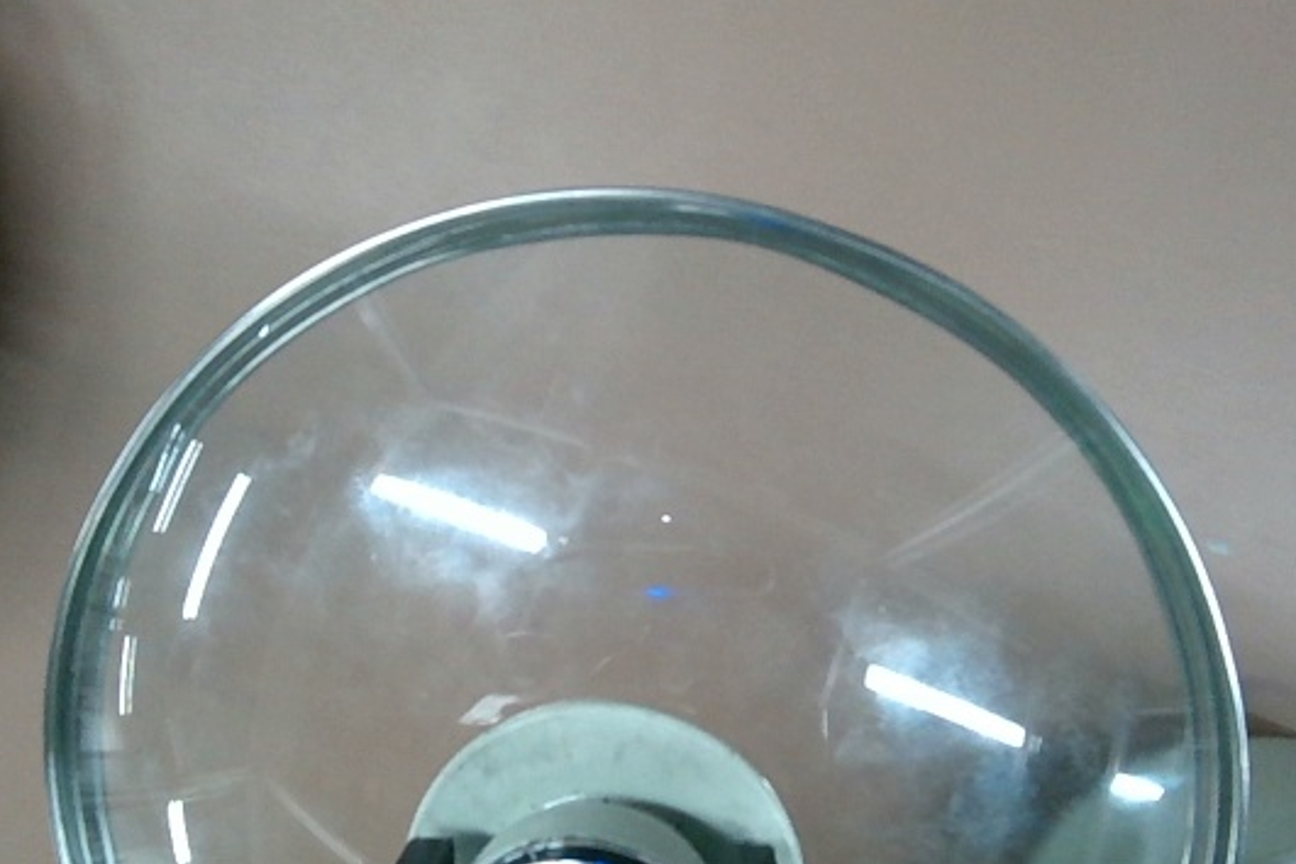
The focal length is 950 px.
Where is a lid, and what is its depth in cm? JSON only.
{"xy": [318, 555], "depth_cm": 22.2}
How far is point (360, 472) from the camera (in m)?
0.23
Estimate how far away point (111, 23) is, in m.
0.49
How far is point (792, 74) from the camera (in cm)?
47.1
